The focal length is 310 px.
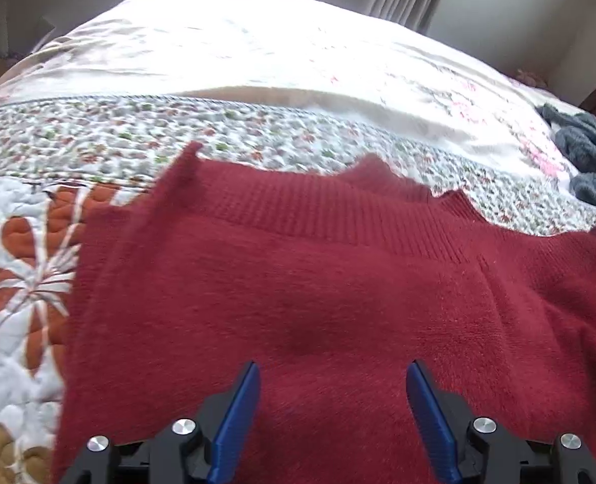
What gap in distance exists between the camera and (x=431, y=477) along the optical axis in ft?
0.36

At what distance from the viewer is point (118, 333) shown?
13.1cm

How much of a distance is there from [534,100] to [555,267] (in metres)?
0.93

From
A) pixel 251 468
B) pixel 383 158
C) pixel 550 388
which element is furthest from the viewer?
pixel 383 158

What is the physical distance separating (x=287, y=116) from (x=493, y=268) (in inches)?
10.17

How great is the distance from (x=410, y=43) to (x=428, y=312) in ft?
2.96

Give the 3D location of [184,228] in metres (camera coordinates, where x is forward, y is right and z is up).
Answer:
(0.182, -0.069, 0.010)

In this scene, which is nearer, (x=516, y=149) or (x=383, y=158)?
(x=383, y=158)

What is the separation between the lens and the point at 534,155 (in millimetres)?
465

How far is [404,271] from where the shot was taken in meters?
0.19

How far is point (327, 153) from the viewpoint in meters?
0.29

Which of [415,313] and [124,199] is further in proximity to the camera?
[124,199]

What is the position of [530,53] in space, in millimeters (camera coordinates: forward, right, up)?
(1189, 1291, 1191)

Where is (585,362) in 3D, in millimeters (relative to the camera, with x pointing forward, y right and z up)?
(169, 252, -97)

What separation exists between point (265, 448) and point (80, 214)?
194 millimetres

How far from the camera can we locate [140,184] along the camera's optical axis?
21.9 cm

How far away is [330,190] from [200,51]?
39.5cm

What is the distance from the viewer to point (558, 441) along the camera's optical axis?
1.84 inches

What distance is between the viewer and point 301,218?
0.21m

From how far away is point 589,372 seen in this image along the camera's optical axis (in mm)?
162

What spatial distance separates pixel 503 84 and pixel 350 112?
0.79 meters

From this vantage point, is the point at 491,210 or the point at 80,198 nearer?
the point at 80,198

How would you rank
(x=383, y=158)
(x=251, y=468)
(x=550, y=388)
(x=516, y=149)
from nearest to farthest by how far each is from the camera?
(x=251, y=468) < (x=550, y=388) < (x=383, y=158) < (x=516, y=149)
